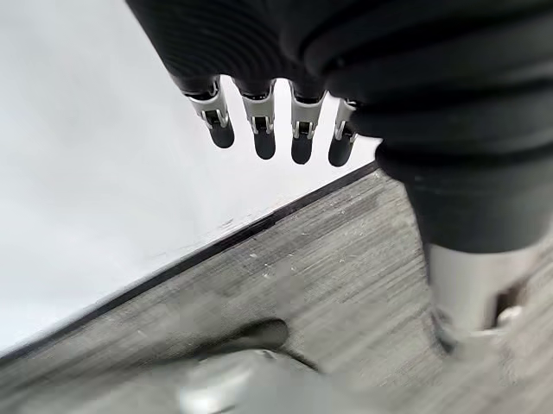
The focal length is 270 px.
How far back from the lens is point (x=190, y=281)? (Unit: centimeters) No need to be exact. 55 centimetres.
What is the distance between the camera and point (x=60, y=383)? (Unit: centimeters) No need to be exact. 49 centimetres.
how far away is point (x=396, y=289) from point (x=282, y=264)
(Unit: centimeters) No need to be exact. 25 centimetres.
